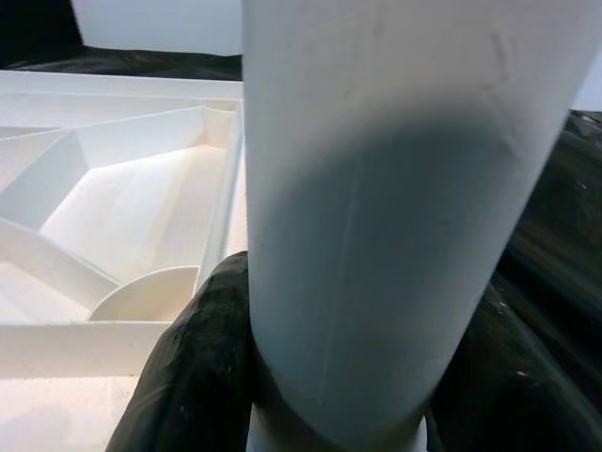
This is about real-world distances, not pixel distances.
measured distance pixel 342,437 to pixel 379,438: 0.2 inches
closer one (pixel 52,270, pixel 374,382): Pixel 374,382
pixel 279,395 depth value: 2.4 inches
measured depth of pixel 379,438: 2.4 inches
